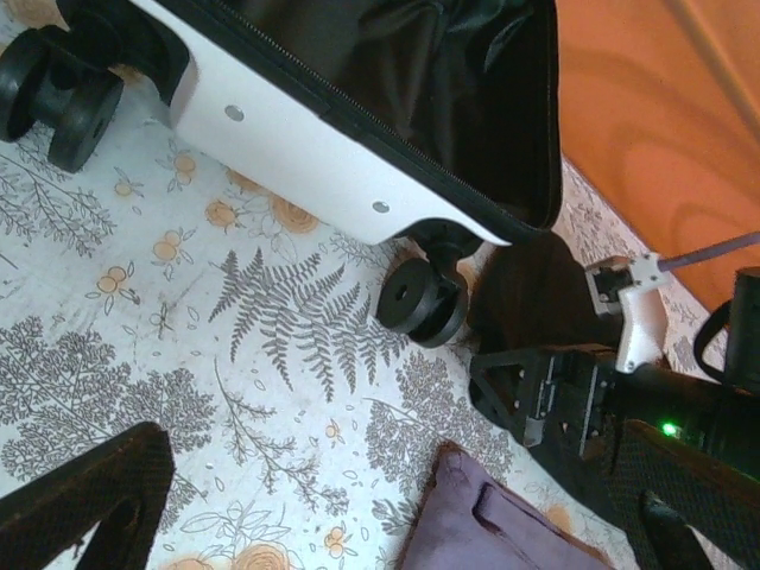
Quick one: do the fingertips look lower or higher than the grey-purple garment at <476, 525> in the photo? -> Higher.
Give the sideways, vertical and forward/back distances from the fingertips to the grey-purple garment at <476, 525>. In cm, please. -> Right: 6.2 centimetres, down: 21.1 centimetres and forward: 13.5 centimetres.
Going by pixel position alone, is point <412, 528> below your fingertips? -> Yes.
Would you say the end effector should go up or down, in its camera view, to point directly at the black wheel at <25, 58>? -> Up.
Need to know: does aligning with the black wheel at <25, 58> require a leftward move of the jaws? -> Yes.
